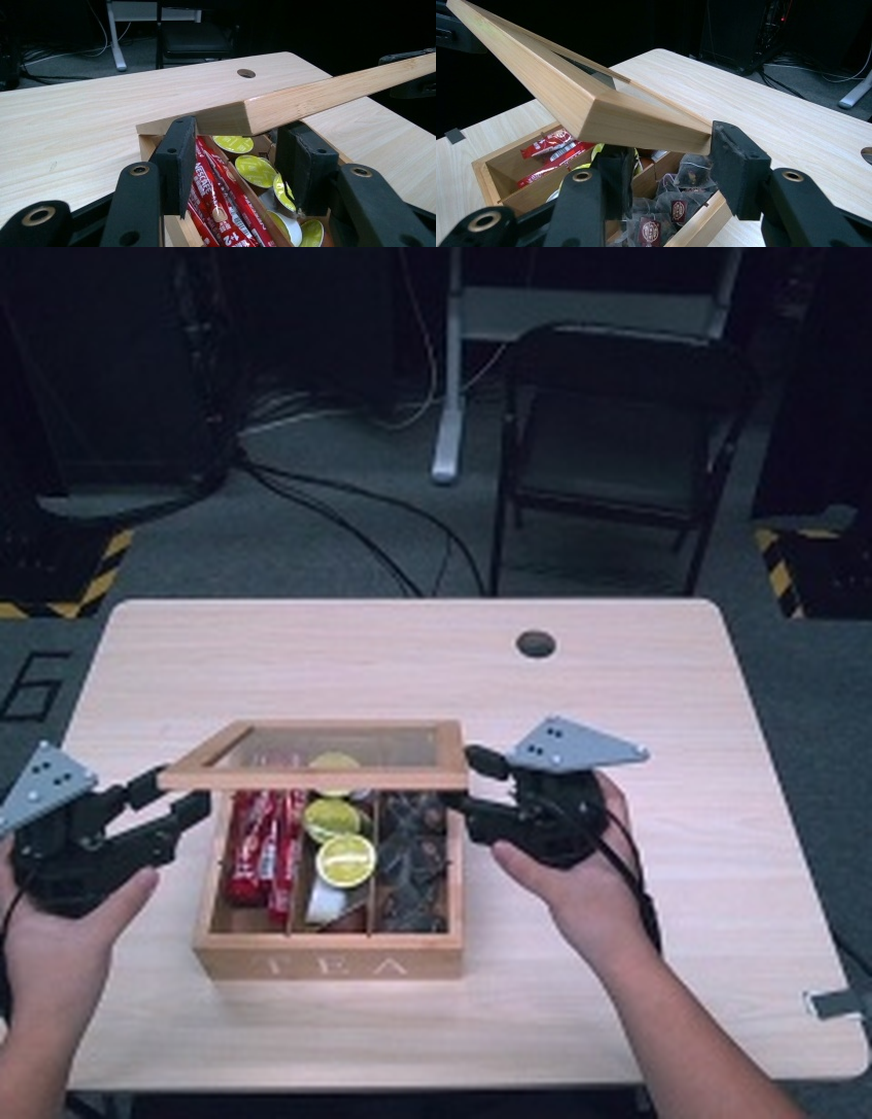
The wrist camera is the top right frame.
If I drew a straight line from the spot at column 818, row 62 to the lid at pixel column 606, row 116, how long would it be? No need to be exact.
82 inches
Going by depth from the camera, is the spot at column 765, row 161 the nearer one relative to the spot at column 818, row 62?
yes
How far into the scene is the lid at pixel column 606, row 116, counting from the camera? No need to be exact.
2 inches
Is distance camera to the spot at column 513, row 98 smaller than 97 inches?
yes
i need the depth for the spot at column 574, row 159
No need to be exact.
10 inches
